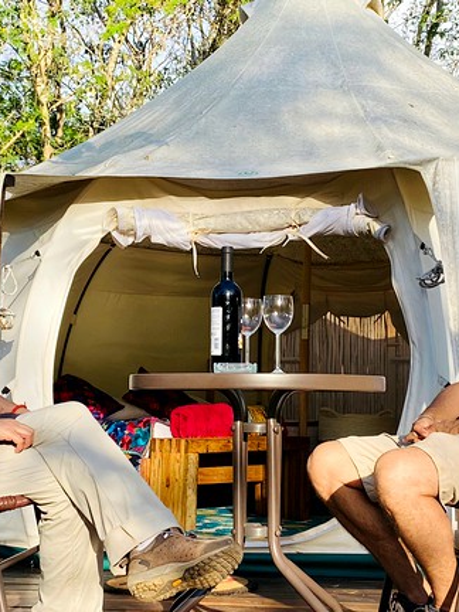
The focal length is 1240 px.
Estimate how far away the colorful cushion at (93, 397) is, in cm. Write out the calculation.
Endpoints: (54, 383), (119, 411)
Actual size ~ 38.9 cm
Apparent size = sqrt((119 - 54)**2 + (411 - 383)**2) = 71 px
Depth = focal length * actual size / apparent size = 1240 * 38.9 / 71 = 679.4 cm
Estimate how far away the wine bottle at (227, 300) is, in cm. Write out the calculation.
Endpoints: (226, 246), (225, 363)
Actual size ~ 34.8 cm
Apparent size = sqrt((226 - 225)**2 + (363 - 246)**2) = 117 px
Depth = focal length * actual size / apparent size = 1240 * 34.8 / 117 = 368.8 cm
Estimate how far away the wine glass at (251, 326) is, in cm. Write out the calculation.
Endpoints: (251, 297), (251, 362)
Actual size ~ 17.8 cm
Apparent size = 362 - 297 = 65 px
Depth = focal length * actual size / apparent size = 1240 * 17.8 / 65 = 339.6 cm
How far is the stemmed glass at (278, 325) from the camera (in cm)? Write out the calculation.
Endpoints: (278, 294), (278, 373)
Actual size ~ 21.5 cm
Apparent size = 373 - 294 = 79 px
Depth = focal length * actual size / apparent size = 1240 * 21.5 / 79 = 337.5 cm
